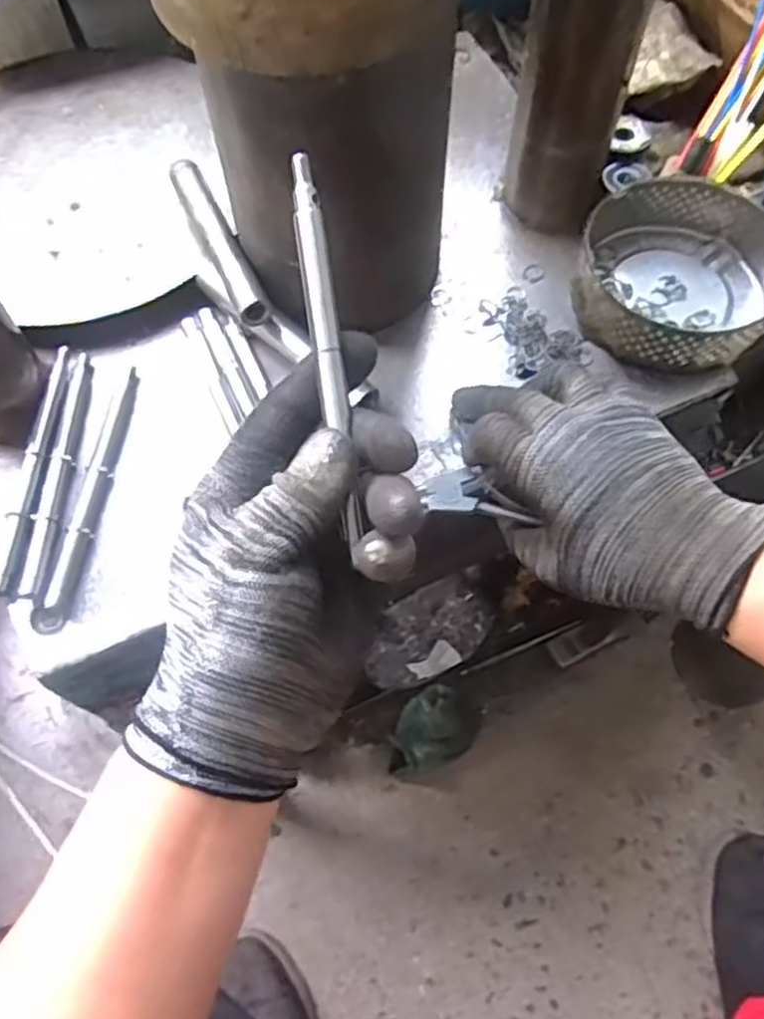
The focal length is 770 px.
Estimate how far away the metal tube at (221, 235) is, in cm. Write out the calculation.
Opposite edges: (174, 161), (259, 324)
Actual span ≈ 11.9 cm
Span in pixels = √((259 - 174)² + (324 - 161)²) = 184 px
Distance from the camera = focal length × actual span / span in pixels = 770 × 11.9 / 184 = 49.8 cm
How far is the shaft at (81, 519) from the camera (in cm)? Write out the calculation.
Opposite edges: (138, 375), (41, 634)
Actual span ≈ 16.5 cm
Span in pixels = √((138 - 41)² + (634 - 375)²) = 277 px
Distance from the camera = focal length × actual span / span in pixels = 770 × 16.5 / 277 = 45.9 cm
